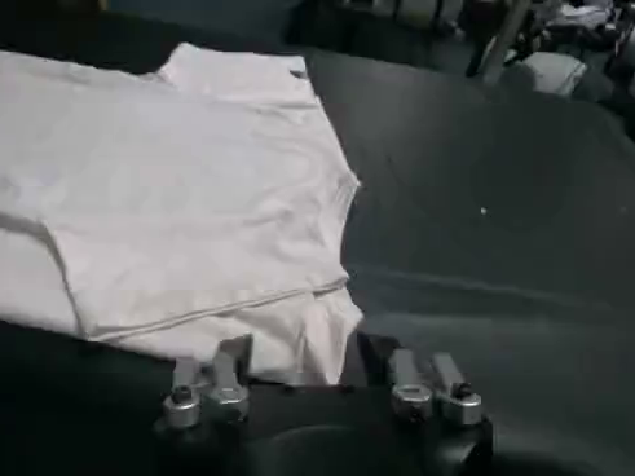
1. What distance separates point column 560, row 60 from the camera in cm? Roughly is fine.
259
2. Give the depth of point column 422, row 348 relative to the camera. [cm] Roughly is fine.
30
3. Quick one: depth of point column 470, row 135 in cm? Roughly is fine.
55
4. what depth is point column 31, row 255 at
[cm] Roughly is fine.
29
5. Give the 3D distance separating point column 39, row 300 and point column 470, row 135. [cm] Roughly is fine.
50
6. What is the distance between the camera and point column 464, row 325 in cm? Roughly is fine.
32
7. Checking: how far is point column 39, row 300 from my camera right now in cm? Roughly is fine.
26
